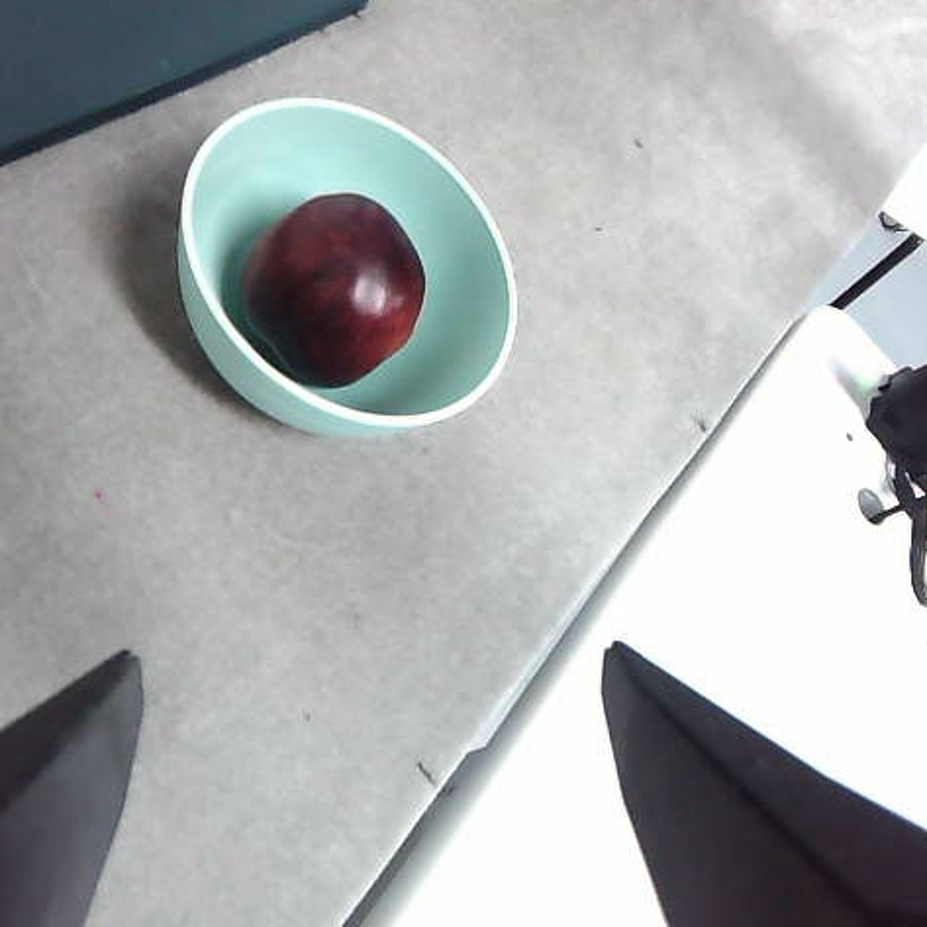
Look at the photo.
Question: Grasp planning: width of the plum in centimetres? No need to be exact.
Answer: Around 6 cm.

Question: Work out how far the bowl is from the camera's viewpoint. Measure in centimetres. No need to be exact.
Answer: Around 31 cm.

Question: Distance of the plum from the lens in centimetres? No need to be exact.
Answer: Around 28 cm.

